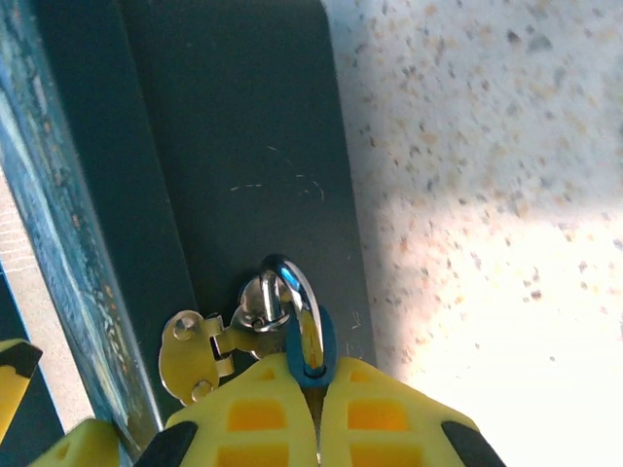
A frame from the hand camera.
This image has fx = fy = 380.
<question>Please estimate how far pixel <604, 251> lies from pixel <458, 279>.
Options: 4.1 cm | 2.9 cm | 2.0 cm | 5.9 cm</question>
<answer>4.1 cm</answer>
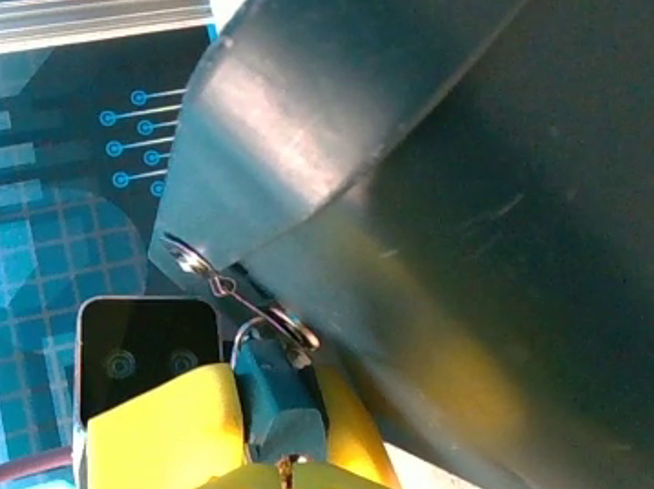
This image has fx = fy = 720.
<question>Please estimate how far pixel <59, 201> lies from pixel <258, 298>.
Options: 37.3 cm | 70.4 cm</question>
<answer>70.4 cm</answer>
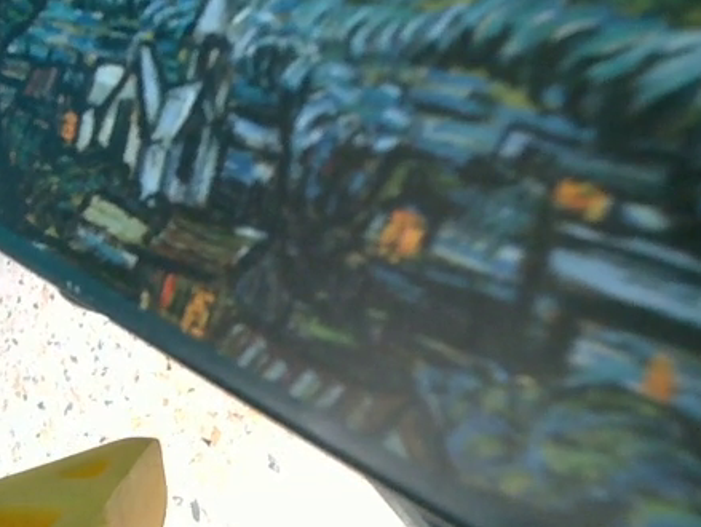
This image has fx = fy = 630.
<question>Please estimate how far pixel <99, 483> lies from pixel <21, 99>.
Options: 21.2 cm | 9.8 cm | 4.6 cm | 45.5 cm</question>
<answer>4.6 cm</answer>
